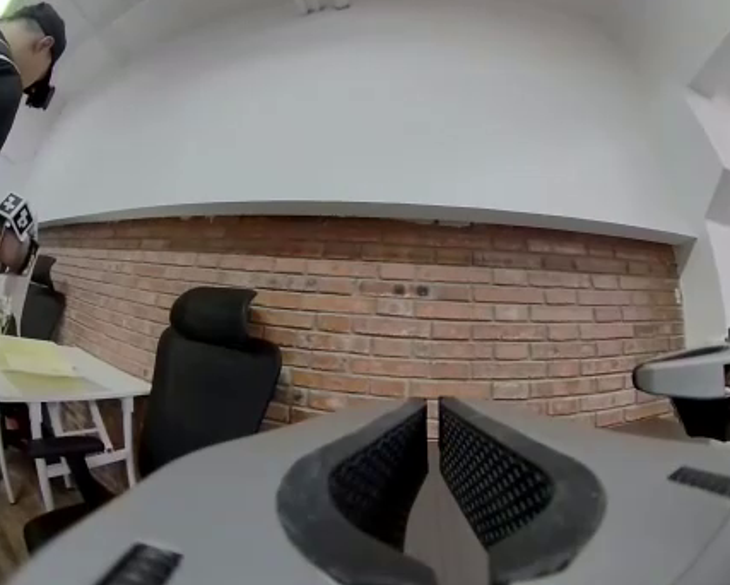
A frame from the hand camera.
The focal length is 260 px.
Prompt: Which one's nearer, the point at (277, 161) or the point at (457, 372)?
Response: the point at (457, 372)

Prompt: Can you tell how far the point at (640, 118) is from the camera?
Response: 565 mm

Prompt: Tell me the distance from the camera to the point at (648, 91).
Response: 564 mm

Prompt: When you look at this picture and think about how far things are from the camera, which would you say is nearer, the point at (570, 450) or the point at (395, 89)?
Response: the point at (570, 450)

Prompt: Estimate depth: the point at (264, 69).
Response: 1002 mm

